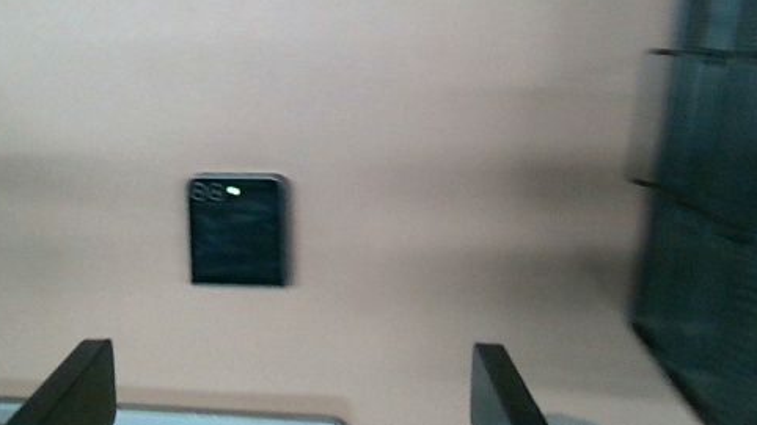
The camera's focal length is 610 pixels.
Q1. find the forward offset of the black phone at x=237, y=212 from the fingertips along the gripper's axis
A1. 28.1 cm

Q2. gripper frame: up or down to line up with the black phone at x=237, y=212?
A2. down

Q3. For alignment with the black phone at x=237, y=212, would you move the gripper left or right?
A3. left

